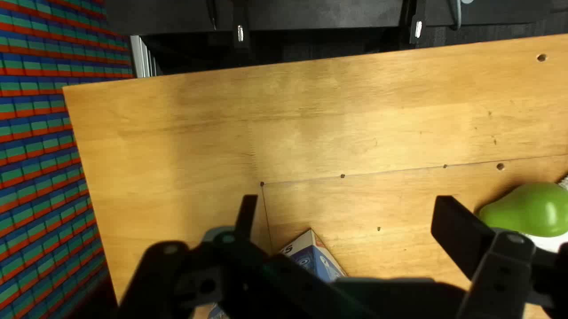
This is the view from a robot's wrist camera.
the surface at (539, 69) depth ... 37.3 cm
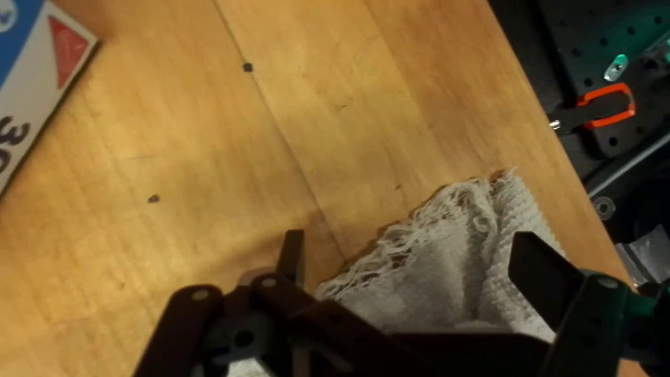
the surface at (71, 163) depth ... 20.3 cm
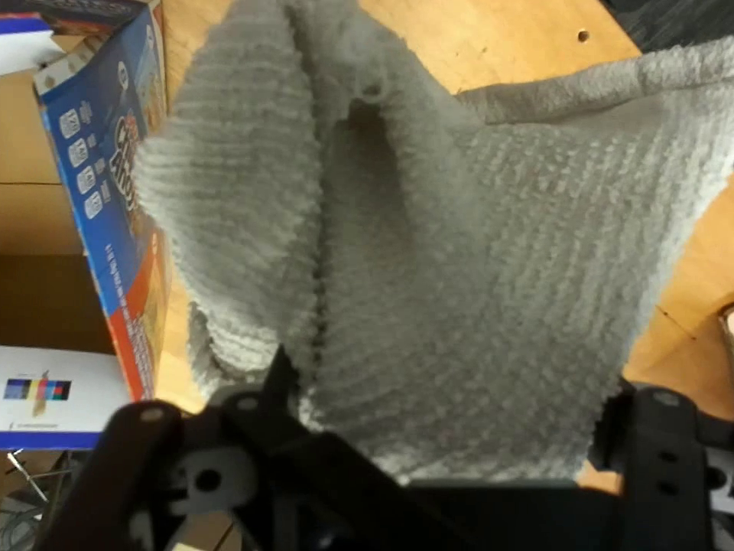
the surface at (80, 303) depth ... 45.1 cm
